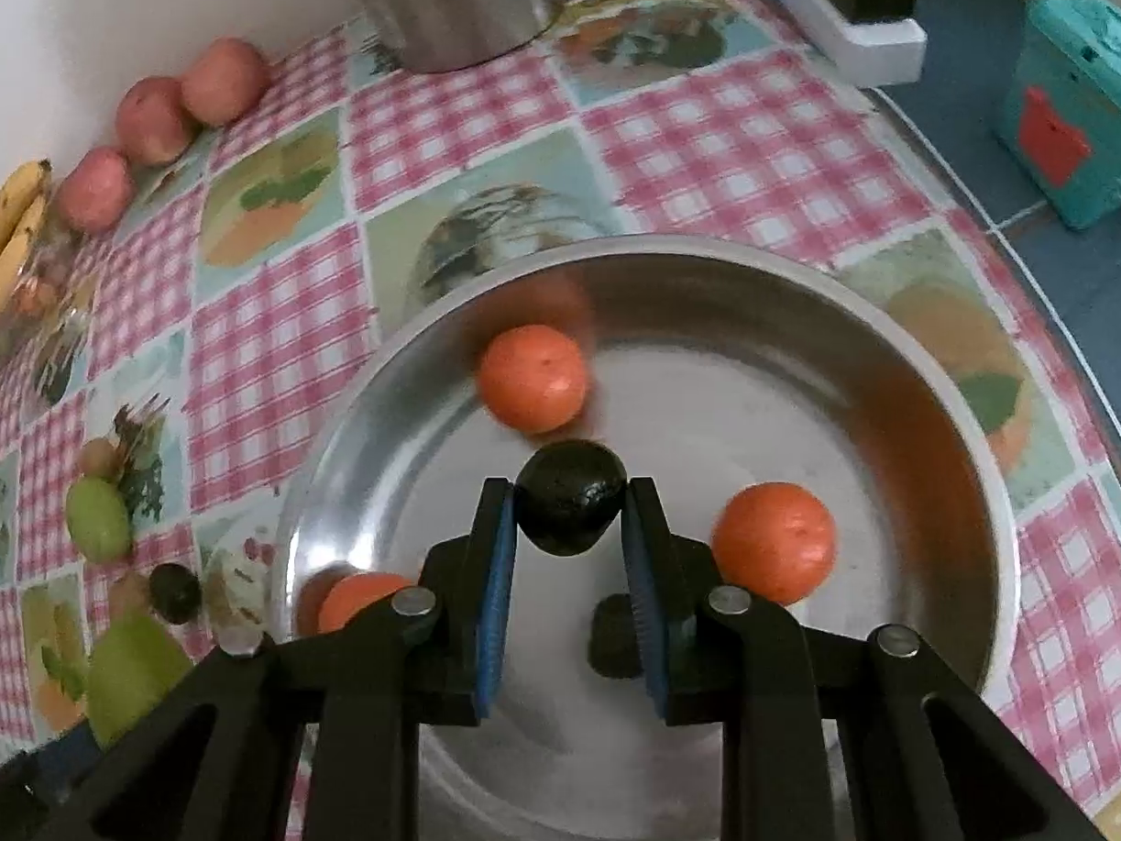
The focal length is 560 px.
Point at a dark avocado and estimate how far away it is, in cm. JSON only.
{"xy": [572, 496], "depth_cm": 11.1}
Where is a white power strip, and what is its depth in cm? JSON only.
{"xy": [883, 52], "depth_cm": 21.3}
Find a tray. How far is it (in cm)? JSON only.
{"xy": [749, 381], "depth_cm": 18.3}
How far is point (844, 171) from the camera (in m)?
0.21
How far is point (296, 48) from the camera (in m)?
0.39
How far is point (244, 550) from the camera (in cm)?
20.9
